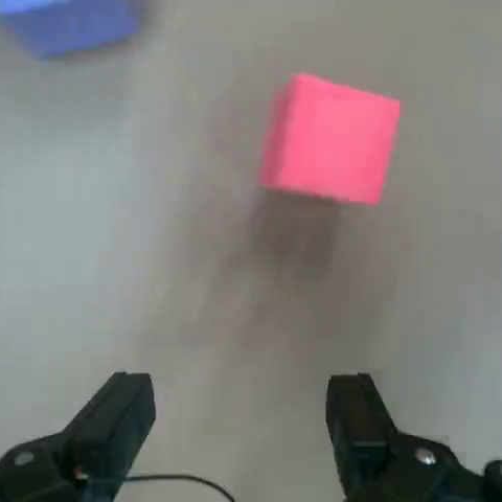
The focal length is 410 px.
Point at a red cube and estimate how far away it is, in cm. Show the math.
Location: (331, 137)
Edge pixels: (317, 195), (342, 85)
Span in pixels = sqrt((342 - 317)^2 + (195 - 85)^2) = 113 px
True span: about 6.3 cm
Depth = focal length * true span / span in pixels = 410 * 6.3 / 113 = 22.9 cm
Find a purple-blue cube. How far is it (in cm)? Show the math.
Location: (62, 23)
Edge pixels: (7, 28), (138, 28)
Span in pixels = 138 - 7 = 131 px
True span: about 7.1 cm
Depth = focal length * true span / span in pixels = 410 * 7.1 / 131 = 22.2 cm
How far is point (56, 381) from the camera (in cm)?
26.5
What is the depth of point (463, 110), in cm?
30.8
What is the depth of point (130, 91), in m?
0.251
